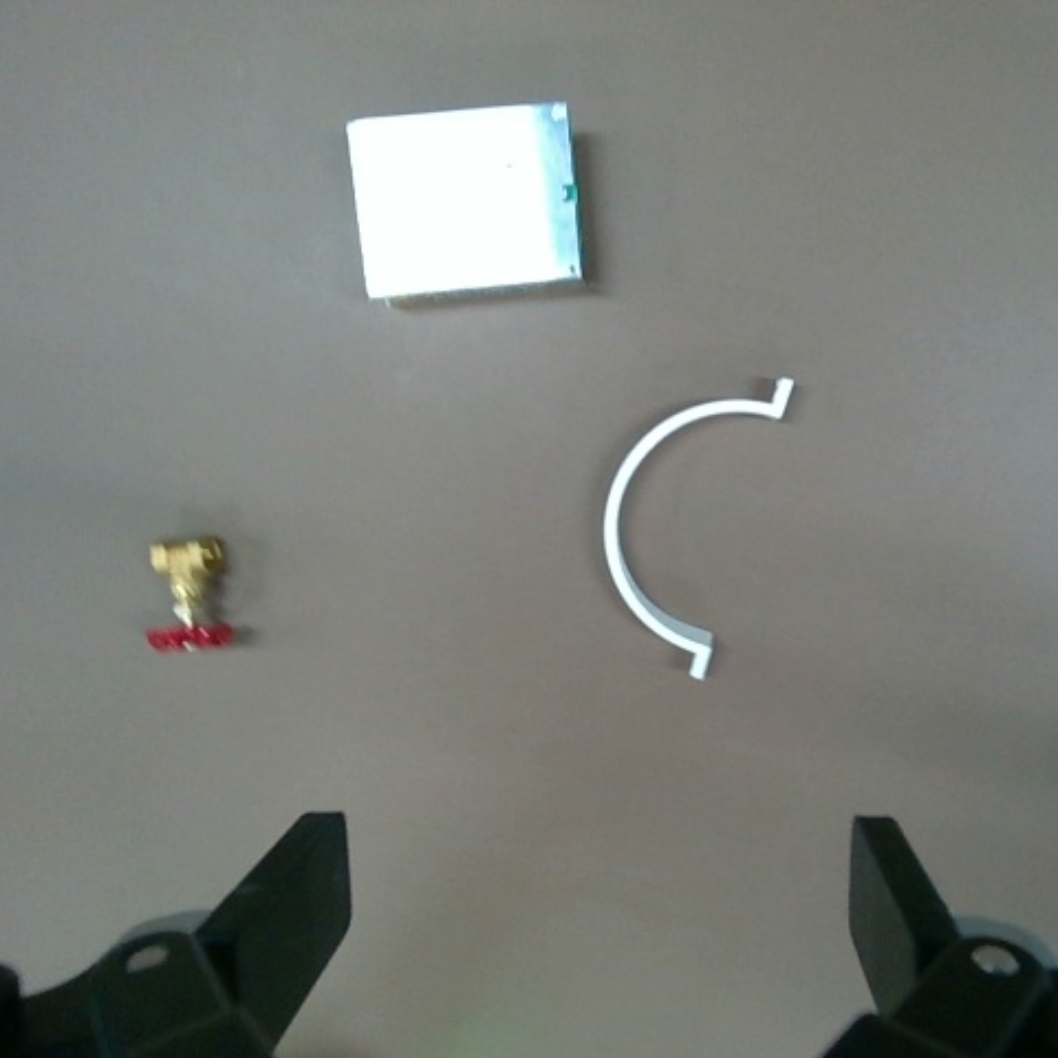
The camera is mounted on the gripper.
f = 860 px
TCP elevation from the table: 41 centimeters
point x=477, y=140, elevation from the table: 4 centimeters
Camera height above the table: 56 centimeters
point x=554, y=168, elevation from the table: 4 centimeters
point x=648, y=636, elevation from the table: 0 centimeters
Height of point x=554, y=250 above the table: 4 centimeters
